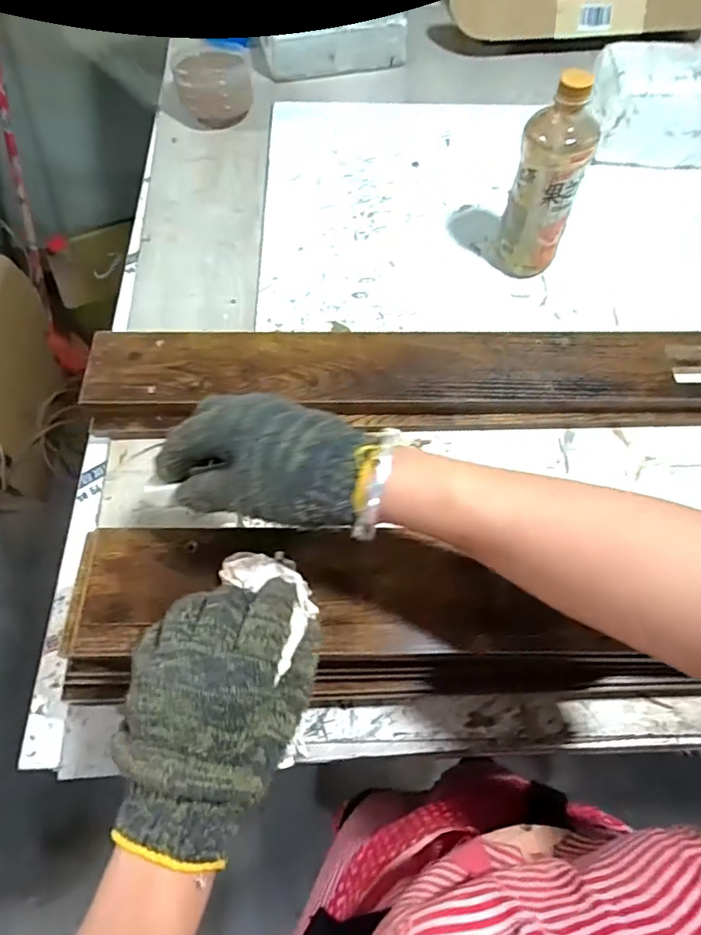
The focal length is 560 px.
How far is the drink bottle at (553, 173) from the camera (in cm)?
58.7
